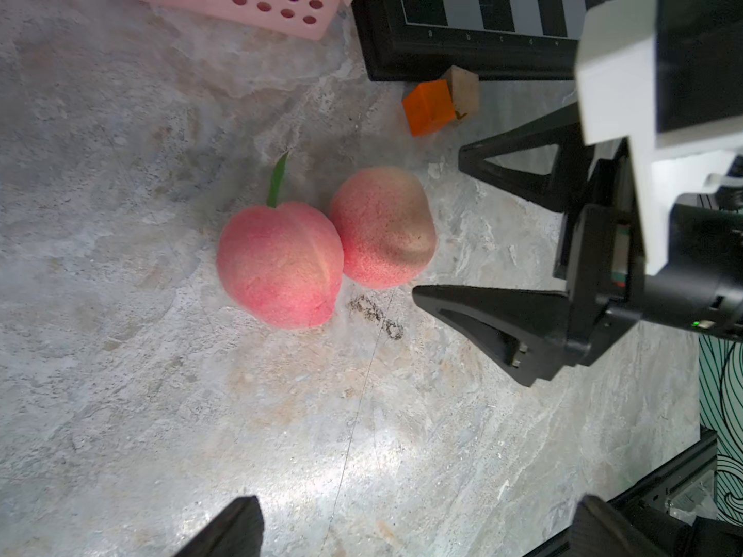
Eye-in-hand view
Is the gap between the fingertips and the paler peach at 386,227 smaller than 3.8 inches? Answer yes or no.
no

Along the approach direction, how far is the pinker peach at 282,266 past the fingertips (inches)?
5.2 inches

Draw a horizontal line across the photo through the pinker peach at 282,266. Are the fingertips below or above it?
below

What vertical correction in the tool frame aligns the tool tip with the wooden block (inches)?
up: 4.6 inches

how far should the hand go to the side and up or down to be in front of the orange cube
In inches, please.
right: 0.5 inches, then up: 4.0 inches

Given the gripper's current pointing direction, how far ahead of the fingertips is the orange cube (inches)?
10.7 inches

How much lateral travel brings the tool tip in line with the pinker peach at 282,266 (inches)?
left: 3.0 inches

